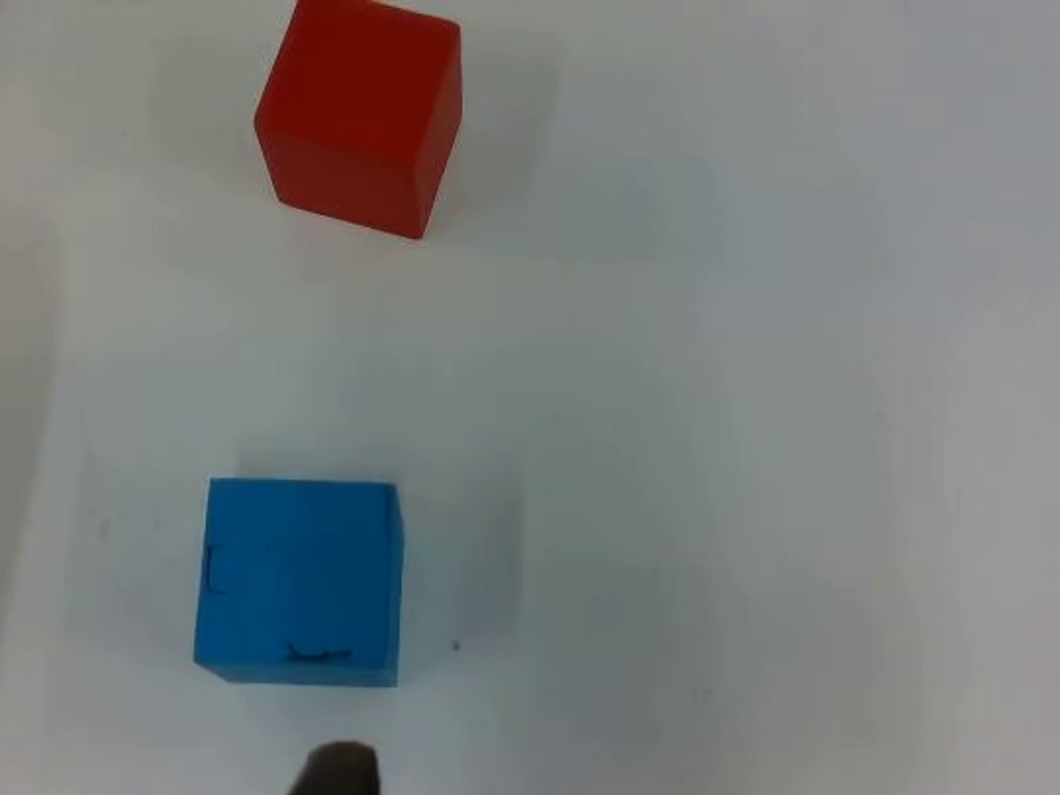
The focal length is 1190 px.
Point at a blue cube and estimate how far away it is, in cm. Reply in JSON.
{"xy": [300, 580], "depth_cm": 30.4}
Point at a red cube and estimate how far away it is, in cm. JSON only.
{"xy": [359, 116], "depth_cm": 34.3}
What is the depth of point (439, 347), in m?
0.38
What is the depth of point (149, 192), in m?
0.39
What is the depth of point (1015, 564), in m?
0.35
